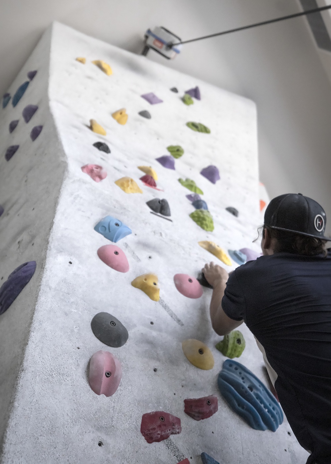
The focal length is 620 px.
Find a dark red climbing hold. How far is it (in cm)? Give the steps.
Pixel: (159, 426)
Edge pixels: (140, 428), (180, 423)
Span in pixels = sqrt((180 - 140)^2 + (428 - 423)^2) = 40 px
Actual span: about 12.4 cm
Distance = focal length * actual span / span in pixels = 620 * 12.4 / 40 = 192.2 cm
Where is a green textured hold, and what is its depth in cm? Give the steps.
Pixel: (232, 344)
Edge pixels: (221, 352), (243, 335)
Span in pixels = sqrt((243 - 221)^2 + (352 - 335)^2) = 28 px
Actual span: about 10.1 cm
Distance = focal length * actual span / span in pixels = 620 * 10.1 / 28 = 223.6 cm
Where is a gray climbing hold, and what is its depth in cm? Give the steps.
Pixel: (109, 330)
Edge pixels: (93, 317), (124, 343)
Span in pixels = sqrt((124 - 93)^2 + (343 - 317)^2) = 40 px
Actual span: about 13.3 cm
Distance = focal length * actual span / span in pixels = 620 * 13.3 / 40 = 206.2 cm
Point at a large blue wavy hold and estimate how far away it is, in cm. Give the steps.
Pixel: (249, 397)
Edge pixels: (223, 363), (276, 429)
Span in pixels = sqrt((276 - 223)^2 + (429 - 363)^2) = 85 px
Actual span: about 29.3 cm
Distance = focal length * actual span / span in pixels = 620 * 29.3 / 85 = 213.7 cm
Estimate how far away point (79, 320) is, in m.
2.011
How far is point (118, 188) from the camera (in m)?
2.698
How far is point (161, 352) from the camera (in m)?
2.120
